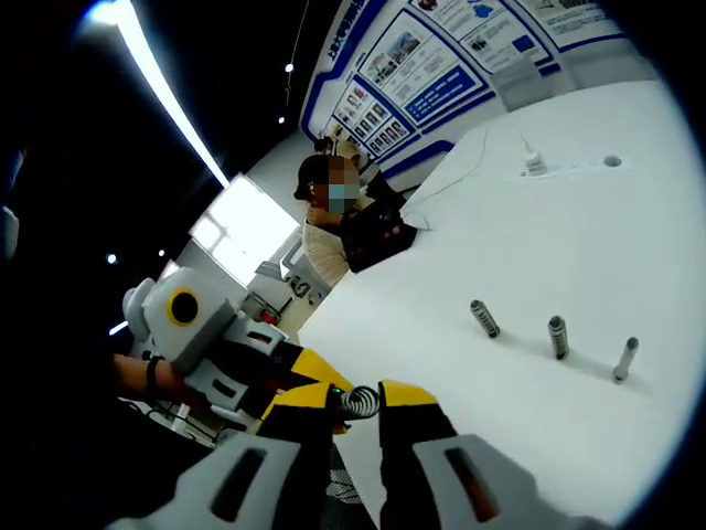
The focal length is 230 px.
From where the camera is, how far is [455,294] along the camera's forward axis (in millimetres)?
316

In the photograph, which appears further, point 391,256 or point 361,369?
point 391,256

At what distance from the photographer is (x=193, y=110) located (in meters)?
1.84

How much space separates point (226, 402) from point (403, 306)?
32.5 cm

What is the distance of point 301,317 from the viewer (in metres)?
3.33

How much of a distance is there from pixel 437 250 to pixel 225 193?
4.71m

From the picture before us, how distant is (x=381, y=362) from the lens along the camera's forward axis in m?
0.33

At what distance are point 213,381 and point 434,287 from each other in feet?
1.09

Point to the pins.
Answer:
(558,336)

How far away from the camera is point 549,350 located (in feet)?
0.50

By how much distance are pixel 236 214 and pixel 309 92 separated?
2668mm

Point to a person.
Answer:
(338, 226)

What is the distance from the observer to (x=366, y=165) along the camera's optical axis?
2.28m

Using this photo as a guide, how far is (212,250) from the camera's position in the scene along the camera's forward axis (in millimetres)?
3954

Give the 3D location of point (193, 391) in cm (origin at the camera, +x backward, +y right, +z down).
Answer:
(-12.7, -12.5, 9.0)

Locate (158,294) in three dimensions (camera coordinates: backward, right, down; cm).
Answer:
(-11.8, -13.9, 1.5)

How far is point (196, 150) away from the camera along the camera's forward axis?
1931mm

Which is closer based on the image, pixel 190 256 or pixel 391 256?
pixel 391 256

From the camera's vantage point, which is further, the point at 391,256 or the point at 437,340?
the point at 391,256
